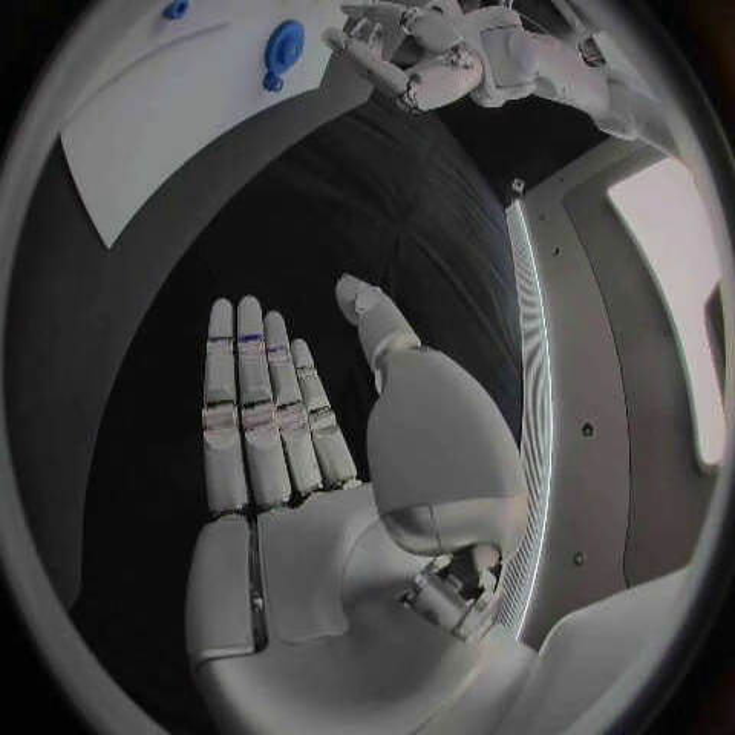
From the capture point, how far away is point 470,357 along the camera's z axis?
1108 mm

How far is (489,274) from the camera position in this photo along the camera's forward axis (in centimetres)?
146.8

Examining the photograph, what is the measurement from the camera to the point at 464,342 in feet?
3.587

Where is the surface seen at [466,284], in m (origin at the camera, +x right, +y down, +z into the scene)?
(0.686, -0.437, 1.211)

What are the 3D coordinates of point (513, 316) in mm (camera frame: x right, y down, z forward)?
(1484, -399, 1670)

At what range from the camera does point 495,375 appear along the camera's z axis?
1.253m

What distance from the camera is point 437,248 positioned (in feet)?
3.509

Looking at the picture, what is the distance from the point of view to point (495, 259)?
1632 millimetres

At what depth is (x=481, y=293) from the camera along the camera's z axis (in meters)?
1.317

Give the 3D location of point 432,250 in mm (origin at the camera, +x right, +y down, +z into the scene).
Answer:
(394, -521, 1039)

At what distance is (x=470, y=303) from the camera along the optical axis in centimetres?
120.1

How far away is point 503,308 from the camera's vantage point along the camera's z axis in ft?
4.992

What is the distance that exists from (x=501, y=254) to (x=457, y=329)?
4.668 ft
